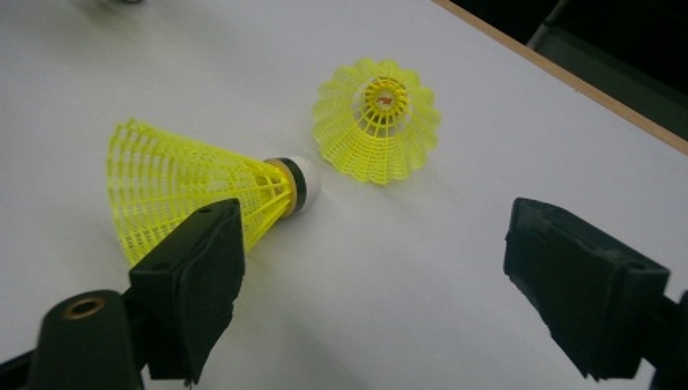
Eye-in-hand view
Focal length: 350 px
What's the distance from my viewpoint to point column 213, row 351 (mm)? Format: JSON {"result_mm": 124}
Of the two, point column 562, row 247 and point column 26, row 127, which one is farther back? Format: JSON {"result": "point column 26, row 127"}
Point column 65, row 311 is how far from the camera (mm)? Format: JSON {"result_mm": 57}
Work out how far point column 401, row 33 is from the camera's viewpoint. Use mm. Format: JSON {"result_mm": 330}
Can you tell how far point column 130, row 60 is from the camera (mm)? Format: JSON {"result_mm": 207}
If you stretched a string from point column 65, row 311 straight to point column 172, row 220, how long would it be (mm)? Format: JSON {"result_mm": 71}
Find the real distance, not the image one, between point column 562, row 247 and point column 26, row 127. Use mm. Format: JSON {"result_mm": 213}
